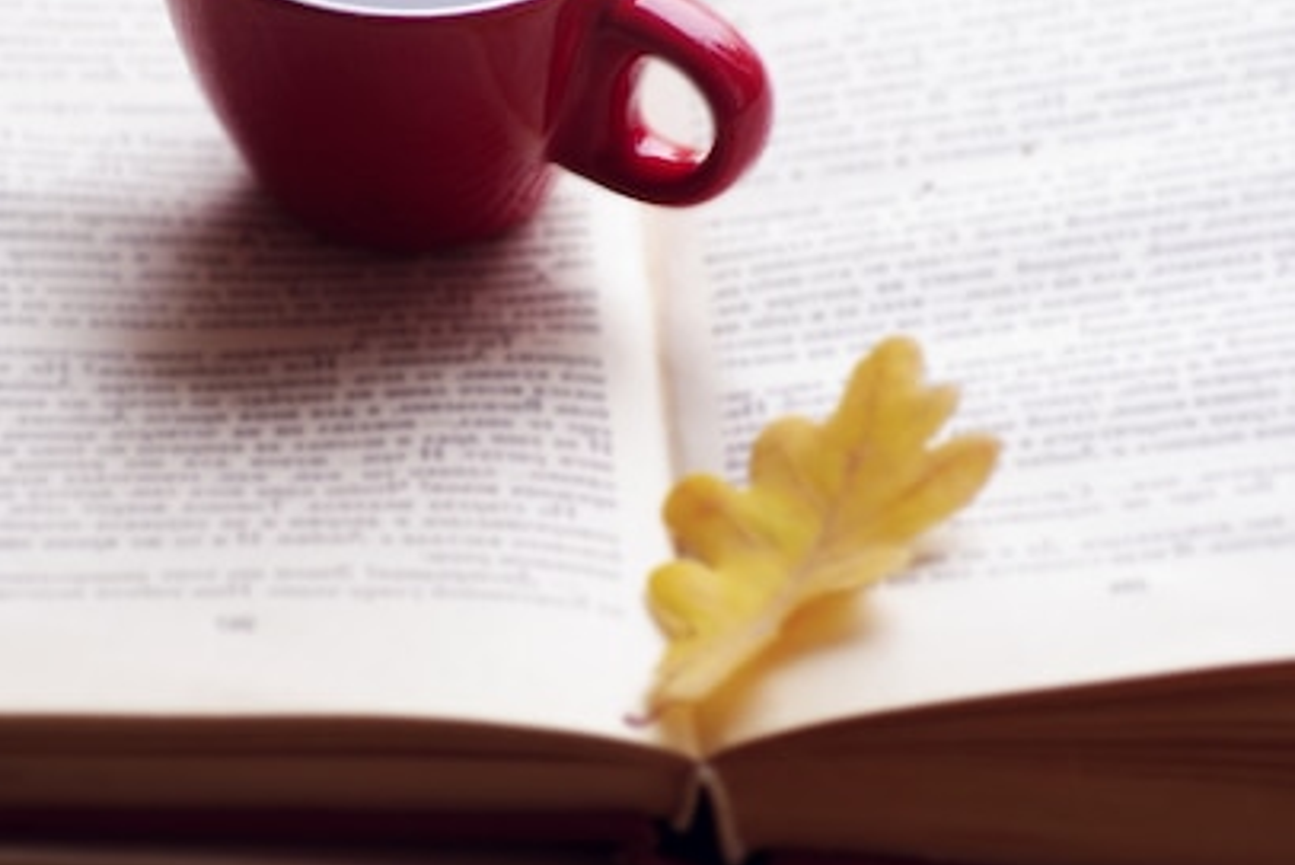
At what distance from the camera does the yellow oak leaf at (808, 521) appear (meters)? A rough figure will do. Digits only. 0.51
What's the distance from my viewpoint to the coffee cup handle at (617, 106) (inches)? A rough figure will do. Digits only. 21
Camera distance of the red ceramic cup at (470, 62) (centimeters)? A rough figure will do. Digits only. 52
